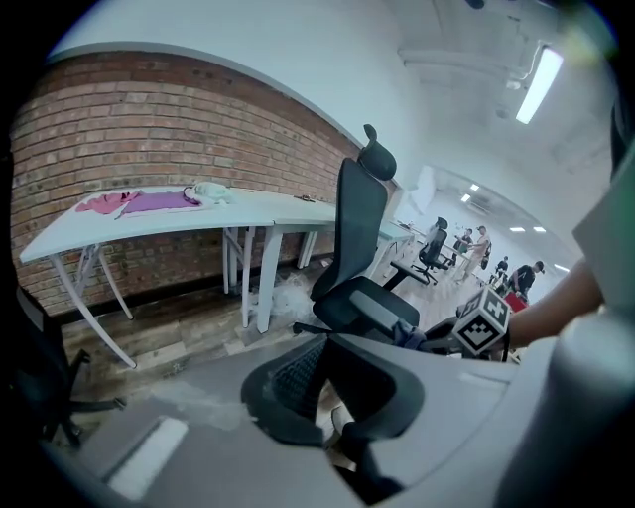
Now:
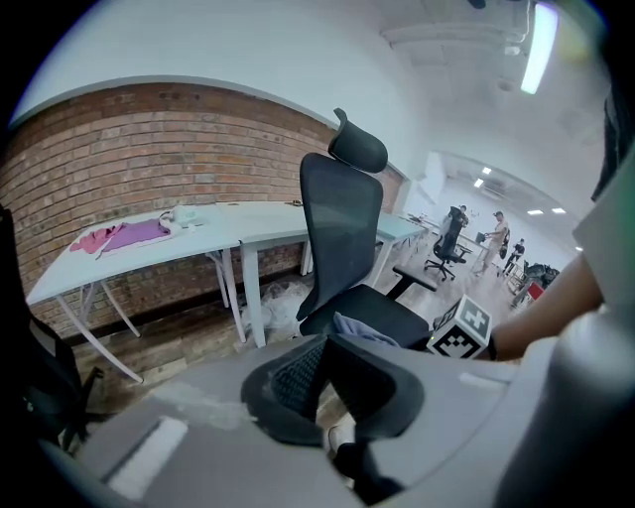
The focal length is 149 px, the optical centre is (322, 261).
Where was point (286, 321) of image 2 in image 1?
[286, 309]
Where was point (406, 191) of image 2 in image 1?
[398, 200]
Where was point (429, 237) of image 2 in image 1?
[414, 245]
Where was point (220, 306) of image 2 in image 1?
[220, 291]
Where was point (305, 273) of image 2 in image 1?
[301, 266]
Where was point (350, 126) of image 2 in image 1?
[376, 141]
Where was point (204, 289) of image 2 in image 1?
[205, 273]
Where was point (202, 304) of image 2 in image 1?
[201, 288]
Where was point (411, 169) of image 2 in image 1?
[406, 179]
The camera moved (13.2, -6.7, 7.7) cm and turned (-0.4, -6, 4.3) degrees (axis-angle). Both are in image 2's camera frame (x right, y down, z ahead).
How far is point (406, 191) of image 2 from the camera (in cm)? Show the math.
Same point in image 1: (398, 200)
Lens distortion: too large to triangulate
Depth ≈ 240.5 cm
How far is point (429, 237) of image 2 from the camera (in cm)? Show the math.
Same point in image 1: (414, 245)
Lens distortion: too large to triangulate
Depth ≈ 436.4 cm
